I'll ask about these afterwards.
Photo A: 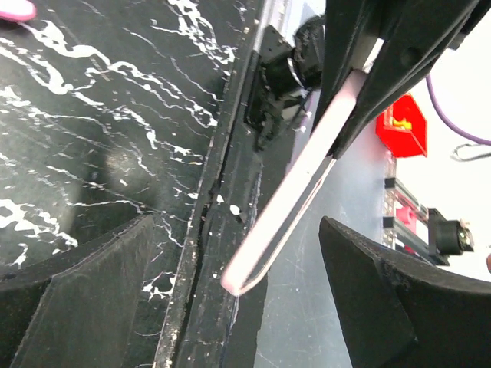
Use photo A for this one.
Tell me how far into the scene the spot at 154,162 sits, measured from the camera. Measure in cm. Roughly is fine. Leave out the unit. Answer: 34
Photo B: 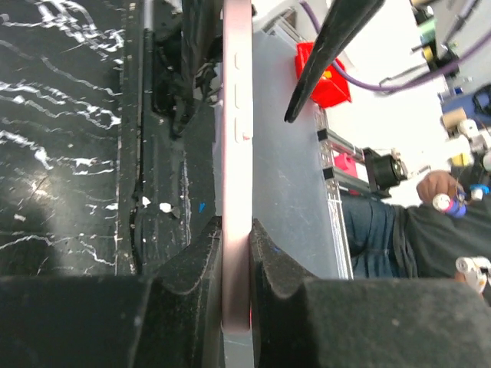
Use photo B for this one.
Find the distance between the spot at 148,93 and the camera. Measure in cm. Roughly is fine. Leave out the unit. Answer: 40
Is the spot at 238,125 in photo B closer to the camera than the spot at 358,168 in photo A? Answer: Yes.
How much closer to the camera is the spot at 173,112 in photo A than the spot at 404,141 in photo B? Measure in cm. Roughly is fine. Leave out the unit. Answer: 169
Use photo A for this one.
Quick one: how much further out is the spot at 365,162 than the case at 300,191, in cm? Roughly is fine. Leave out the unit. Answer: 55
